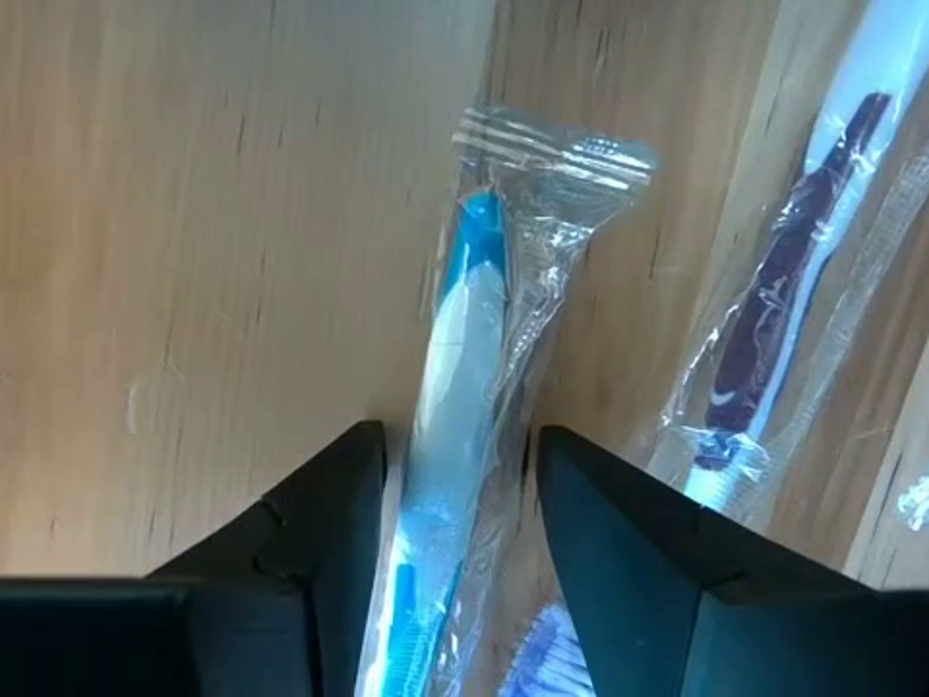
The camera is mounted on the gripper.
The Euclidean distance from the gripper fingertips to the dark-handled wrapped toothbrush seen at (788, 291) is 0.06 metres.
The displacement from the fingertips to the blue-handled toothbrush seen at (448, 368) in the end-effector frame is 0.00 metres left, 0.02 metres up and 0.01 metres back.
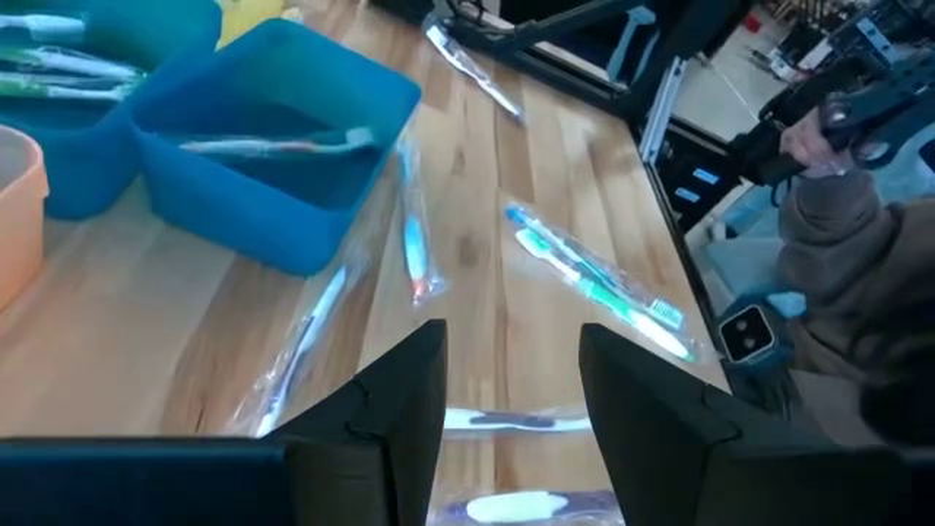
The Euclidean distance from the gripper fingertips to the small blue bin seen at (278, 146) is 0.27 metres.
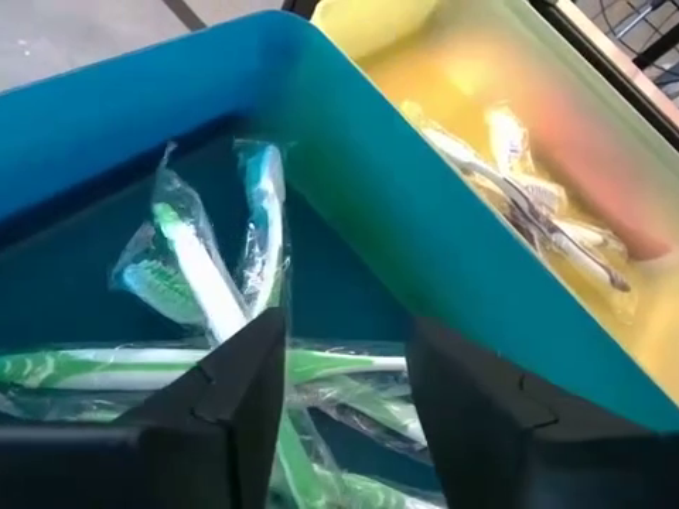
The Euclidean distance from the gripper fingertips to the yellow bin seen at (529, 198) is 0.20 metres.
